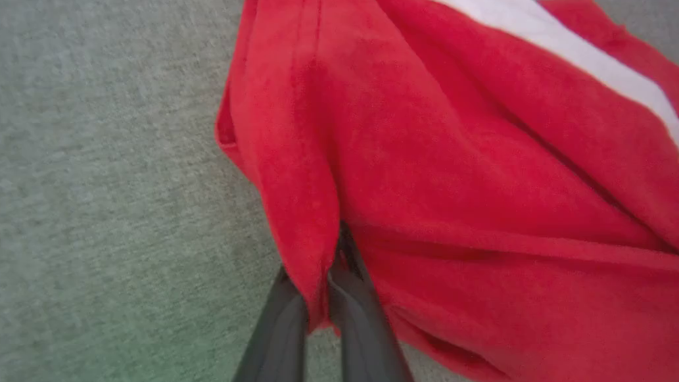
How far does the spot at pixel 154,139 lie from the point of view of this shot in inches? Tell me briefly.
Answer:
Around 3.5 inches.
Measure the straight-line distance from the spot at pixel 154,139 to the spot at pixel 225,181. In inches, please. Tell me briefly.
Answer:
About 0.9 inches.
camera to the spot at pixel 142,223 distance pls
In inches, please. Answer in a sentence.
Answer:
I'd say 3.4 inches.
